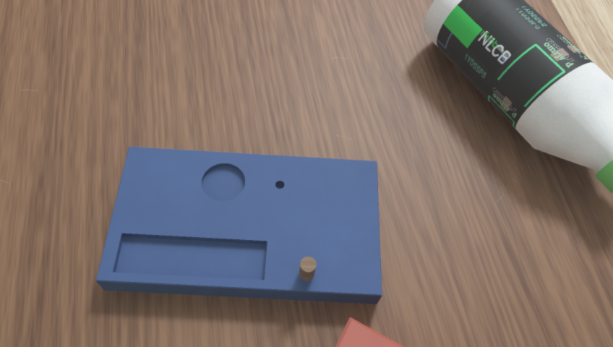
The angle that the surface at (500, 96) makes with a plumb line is 1°.
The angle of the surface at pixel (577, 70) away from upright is 86°.
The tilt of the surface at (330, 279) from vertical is 90°.
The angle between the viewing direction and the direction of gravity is 30°.
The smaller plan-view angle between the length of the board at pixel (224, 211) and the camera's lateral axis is 2°.
